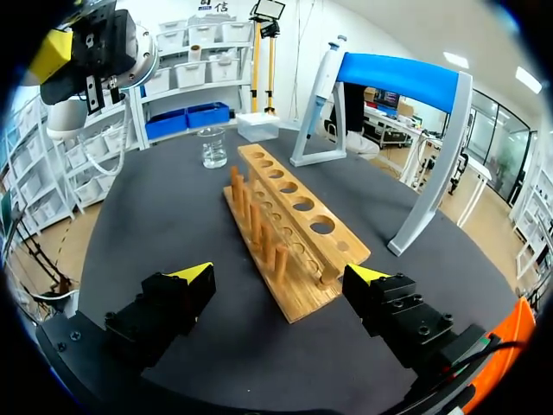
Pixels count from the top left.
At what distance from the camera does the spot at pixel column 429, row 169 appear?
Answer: 216.1 centimeters
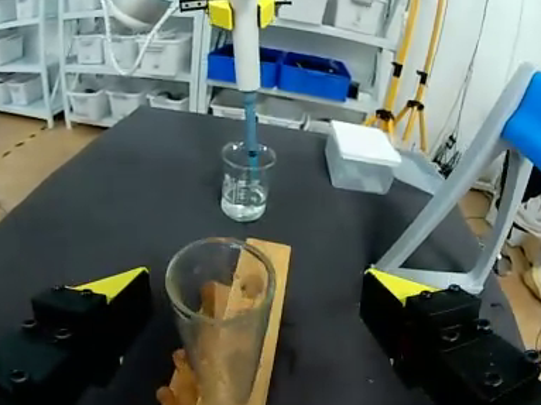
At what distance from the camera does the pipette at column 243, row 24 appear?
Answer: 23.5 centimeters
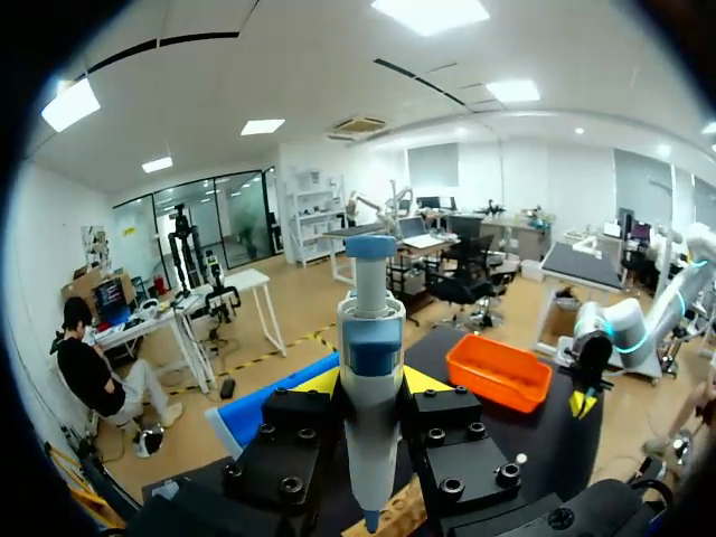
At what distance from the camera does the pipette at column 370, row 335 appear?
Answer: 8.0 centimeters
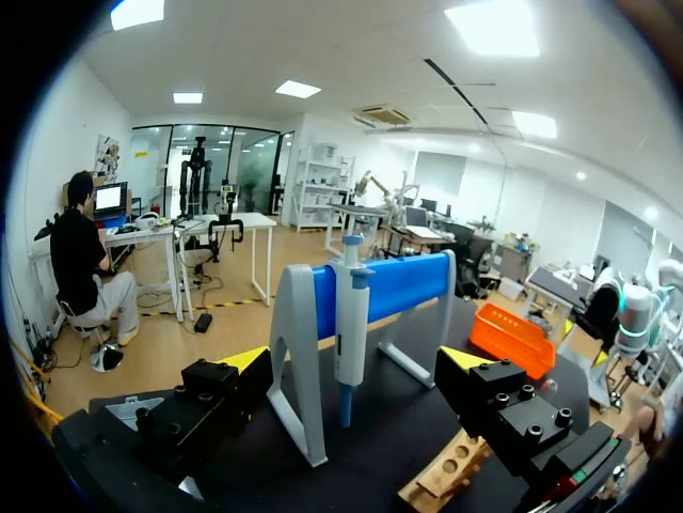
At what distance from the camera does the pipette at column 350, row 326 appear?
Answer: 19.9 centimeters
